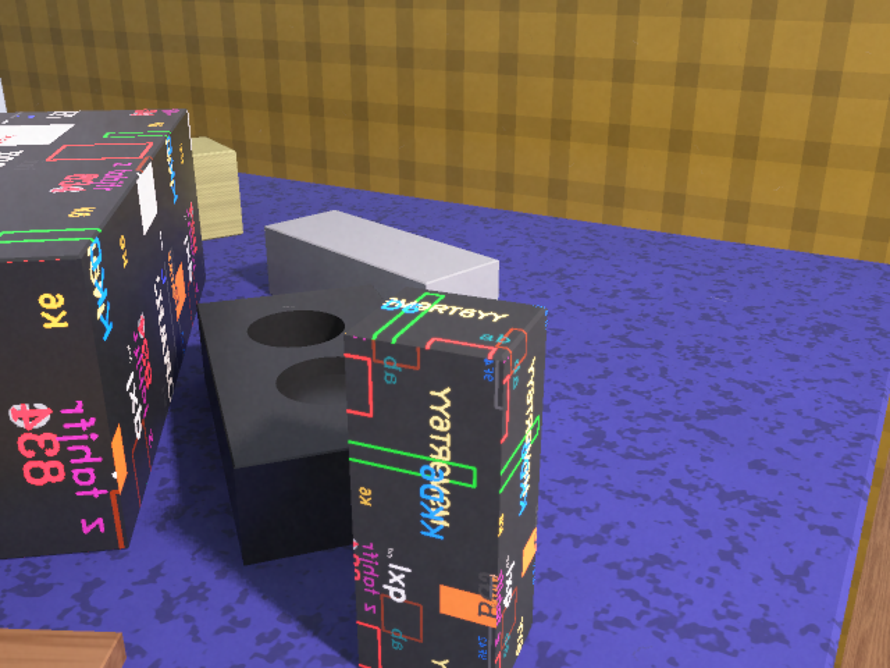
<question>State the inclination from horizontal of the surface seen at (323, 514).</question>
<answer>90°</answer>
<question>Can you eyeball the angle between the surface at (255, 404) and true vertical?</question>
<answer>90°</answer>
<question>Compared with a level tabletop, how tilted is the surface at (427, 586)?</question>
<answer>90°</answer>
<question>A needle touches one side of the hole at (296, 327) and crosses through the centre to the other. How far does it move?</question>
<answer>3.6cm</answer>
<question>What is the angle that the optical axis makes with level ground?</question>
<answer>23°</answer>
